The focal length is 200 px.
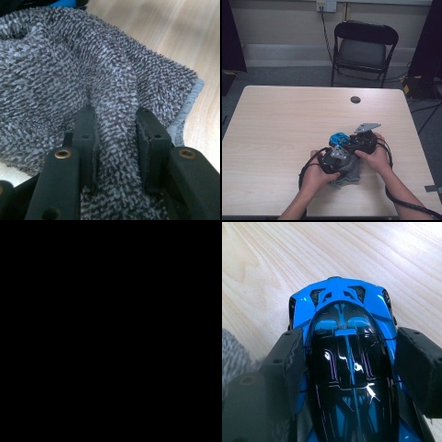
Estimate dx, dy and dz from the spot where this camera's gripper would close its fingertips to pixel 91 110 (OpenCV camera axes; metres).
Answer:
(-0.008, -0.007, -0.027)

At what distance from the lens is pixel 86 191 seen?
0.234 ft

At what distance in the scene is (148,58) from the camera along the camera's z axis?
0.102 meters

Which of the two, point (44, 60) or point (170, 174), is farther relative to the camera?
point (44, 60)

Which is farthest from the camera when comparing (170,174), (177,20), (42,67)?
(177,20)

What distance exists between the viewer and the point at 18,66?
0.082m

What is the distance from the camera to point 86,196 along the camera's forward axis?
0.072 m

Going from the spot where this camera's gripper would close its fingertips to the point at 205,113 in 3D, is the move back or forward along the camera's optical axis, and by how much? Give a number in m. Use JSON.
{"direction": "forward", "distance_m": 0.031}

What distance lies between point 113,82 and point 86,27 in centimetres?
3.4

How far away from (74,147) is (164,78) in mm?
57

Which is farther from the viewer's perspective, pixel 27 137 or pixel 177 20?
pixel 177 20

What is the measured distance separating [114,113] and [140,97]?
2.0 cm

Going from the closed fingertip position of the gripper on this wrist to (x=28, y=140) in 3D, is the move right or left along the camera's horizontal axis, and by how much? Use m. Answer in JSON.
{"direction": "left", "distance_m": 0.033}

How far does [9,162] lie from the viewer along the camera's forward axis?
77 mm

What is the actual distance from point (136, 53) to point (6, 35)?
0.062 m

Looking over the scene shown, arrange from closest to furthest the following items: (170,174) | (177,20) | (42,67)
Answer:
(170,174) < (42,67) < (177,20)

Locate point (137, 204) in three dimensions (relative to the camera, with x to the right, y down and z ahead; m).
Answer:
(0.010, 0.034, 0.072)

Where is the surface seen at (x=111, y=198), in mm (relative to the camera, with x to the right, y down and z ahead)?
(0, 32, 71)

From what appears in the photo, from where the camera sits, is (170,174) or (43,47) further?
(43,47)

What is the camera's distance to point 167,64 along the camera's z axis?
101mm

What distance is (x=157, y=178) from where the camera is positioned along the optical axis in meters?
0.073

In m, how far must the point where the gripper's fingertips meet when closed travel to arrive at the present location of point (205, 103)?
0.077

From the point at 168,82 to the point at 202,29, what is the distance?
4.34 inches

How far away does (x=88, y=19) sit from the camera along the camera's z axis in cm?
10.2

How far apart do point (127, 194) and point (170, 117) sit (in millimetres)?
43

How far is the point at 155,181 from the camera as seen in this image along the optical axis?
0.241 feet

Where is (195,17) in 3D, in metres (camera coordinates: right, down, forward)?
(0.075, -0.083, 0.182)
